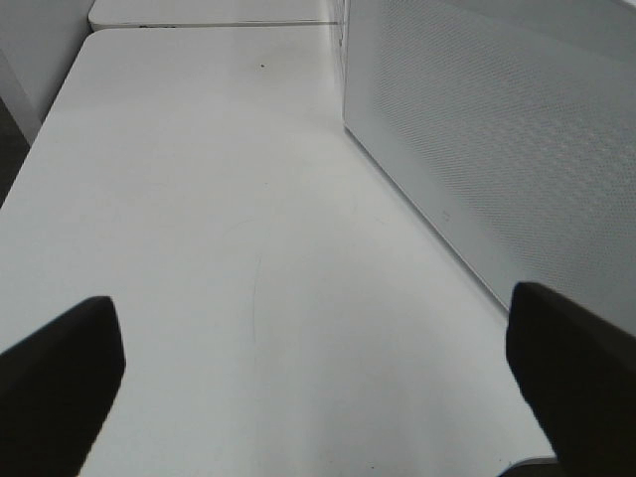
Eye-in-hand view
the microwave located at 497,149 depth value (millimetres): 340
camera-to-point at 434,309 distance (millimetres): 407
shallower of the point at 226,57 and the point at 506,290: point at 506,290
the point at 536,241 camera depth (millimetres): 338
the point at 93,269 distance to camera (millimetres): 431
closer: the point at 198,302 or the point at 507,106: point at 507,106
